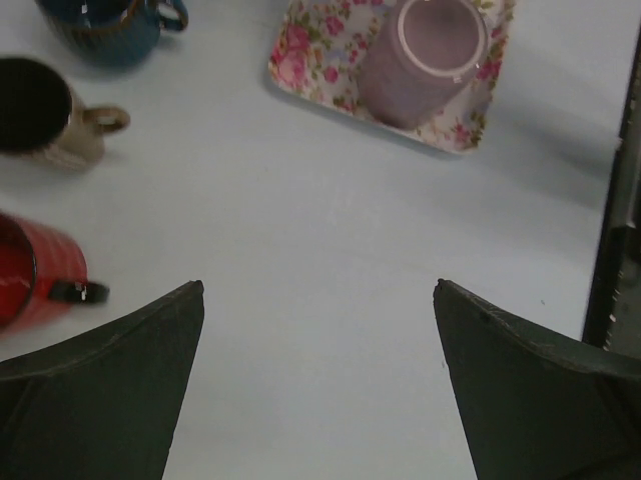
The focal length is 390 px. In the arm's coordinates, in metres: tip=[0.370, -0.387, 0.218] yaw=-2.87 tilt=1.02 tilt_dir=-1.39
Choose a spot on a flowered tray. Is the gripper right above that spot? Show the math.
Flowered tray: at (326, 37)
Where the gripper would land: (288, 292)
Gap right in the picture ≈ 0.034 m
Gap up in the picture ≈ 0.241 m
Picture right, in the arm's axes = (cos(yaw), sin(yaw)) = (cos(-2.87), sin(-2.87)) = (-0.963, -0.268)
Picture up, in the arm's axes = (-sin(yaw), cos(yaw)) = (0.268, -0.963)
Move = gap right × picture right + gap up × picture up = 0.034 × (-0.963, -0.268) + 0.241 × (0.268, -0.963) = (0.032, -0.241) m
New position = tip + move = (0.370, -0.387) + (0.032, -0.241) = (0.402, -0.628) m
Distance to move = √(0.032² + (-0.241)²) = 0.243 m
Lined up (within 0.02 m)? 0.243 ≥ 0.02, so no
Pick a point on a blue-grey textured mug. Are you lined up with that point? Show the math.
Blue-grey textured mug: at (112, 32)
Where the gripper would land: (288, 292)
Gap right in the picture ≈ -0.135 m
Gap up in the picture ≈ 0.192 m
Picture right, in the arm's axes = (cos(yaw), sin(yaw)) = (cos(-2.87), sin(-2.87)) = (-0.963, -0.268)
Picture up, in the arm's axes = (-sin(yaw), cos(yaw)) = (0.268, -0.963)
Move = gap right × picture right + gap up × picture up = -0.135 × (-0.963, -0.268) + 0.192 × (0.268, -0.963) = (0.181, -0.149) m
New position = tip + move = (0.370, -0.387) + (0.181, -0.149) = (0.551, -0.536) m
Distance to move = √(0.181² + (-0.149)²) = 0.234 m
Lined up (within 0.02 m)? 0.234 ≥ 0.02, so no
